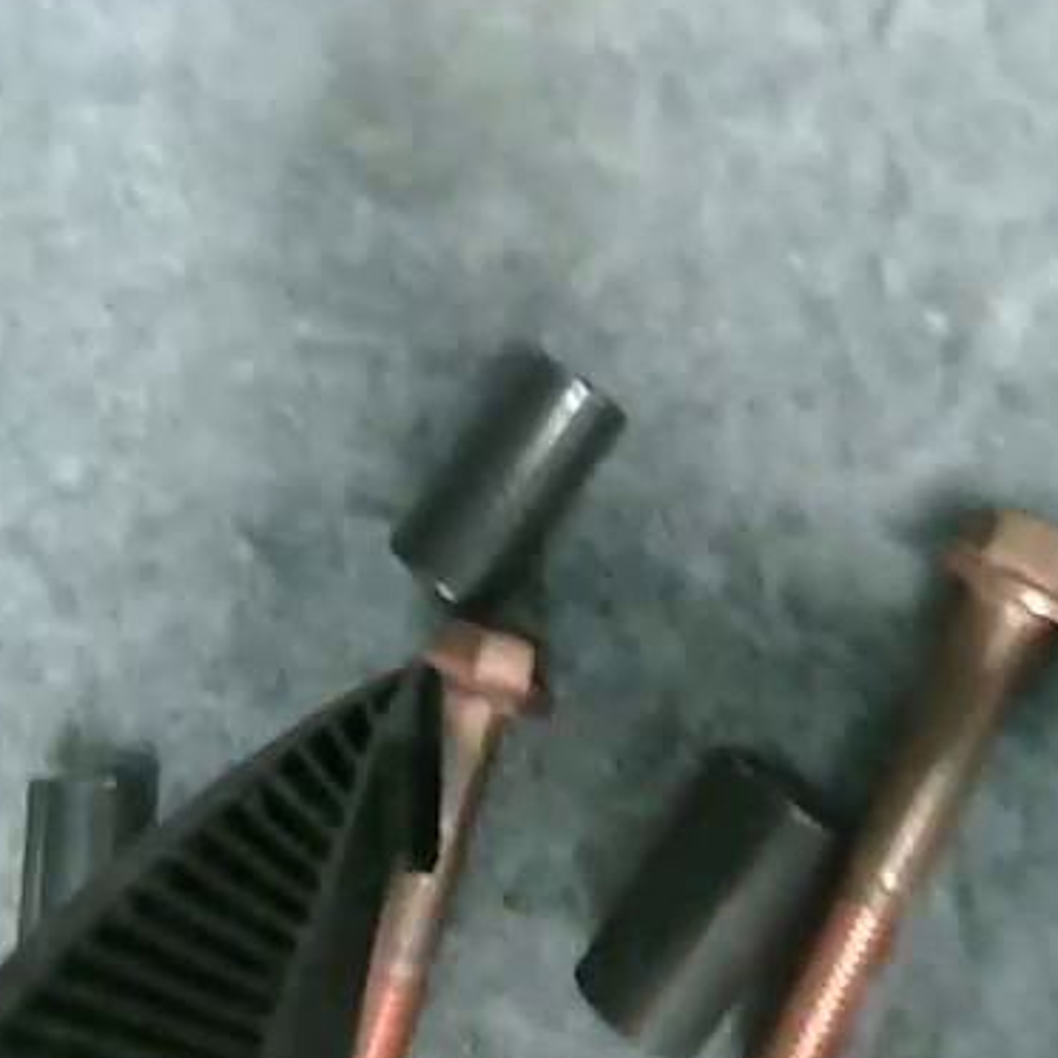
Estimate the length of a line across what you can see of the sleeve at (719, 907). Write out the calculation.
Actual span ≈ 1.9 cm
Edge pixels: (638, 856), (777, 943)
Span in pixels = √((777 - 638)² + (943 - 856)²) = 164 px
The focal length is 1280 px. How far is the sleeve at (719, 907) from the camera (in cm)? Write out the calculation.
Distance from the camera = focal length × actual span / span in pixels = 1280 × 1.9 / 164 = 14.8 cm
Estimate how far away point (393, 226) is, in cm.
19.7
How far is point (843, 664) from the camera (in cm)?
15.8
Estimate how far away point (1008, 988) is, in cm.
14.4
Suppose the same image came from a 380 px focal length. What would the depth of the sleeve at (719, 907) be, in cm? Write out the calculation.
Distance from the camera = focal length × actual span / span in pixels = 380 × 1.9 / 164 = 4.4 cm
